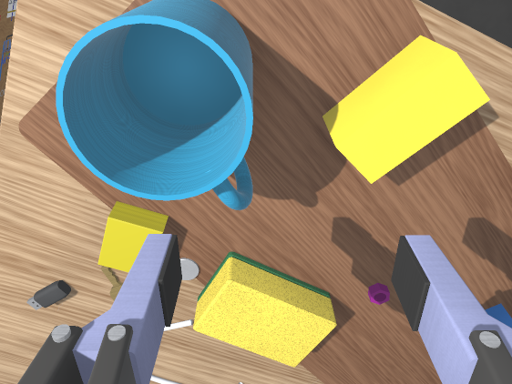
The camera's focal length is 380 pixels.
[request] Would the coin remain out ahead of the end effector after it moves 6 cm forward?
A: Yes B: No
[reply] A
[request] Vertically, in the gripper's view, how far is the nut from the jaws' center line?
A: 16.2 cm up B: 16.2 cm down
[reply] B
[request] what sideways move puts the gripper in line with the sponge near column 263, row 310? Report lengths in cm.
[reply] 0.3 cm left
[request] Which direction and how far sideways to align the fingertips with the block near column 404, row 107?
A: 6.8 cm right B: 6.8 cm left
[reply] A
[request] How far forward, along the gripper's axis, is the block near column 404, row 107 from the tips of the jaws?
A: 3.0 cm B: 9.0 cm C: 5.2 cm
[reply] B
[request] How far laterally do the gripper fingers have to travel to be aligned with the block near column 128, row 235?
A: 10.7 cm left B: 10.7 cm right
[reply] A
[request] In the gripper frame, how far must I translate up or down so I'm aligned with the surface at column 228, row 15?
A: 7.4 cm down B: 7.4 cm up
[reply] B
